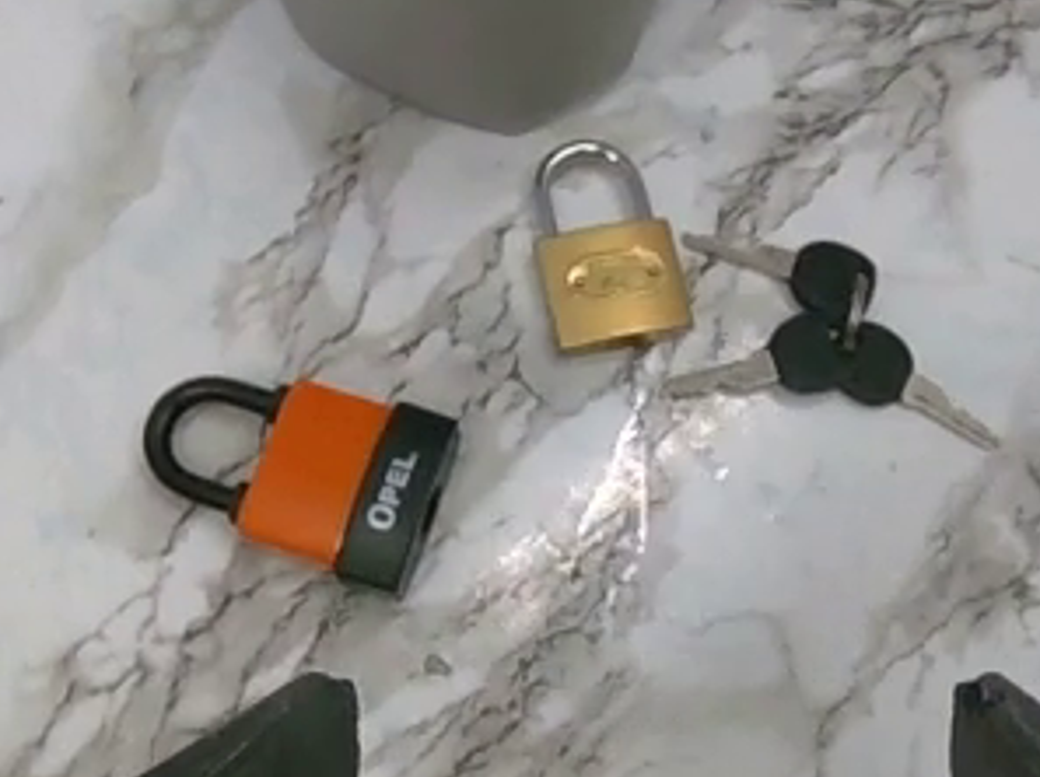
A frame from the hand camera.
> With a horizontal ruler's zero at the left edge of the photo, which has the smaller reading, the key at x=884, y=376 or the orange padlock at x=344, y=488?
The orange padlock.
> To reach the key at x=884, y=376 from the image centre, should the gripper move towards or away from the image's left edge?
Away from.
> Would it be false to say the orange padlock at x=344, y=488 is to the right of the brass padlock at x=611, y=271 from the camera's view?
Yes.
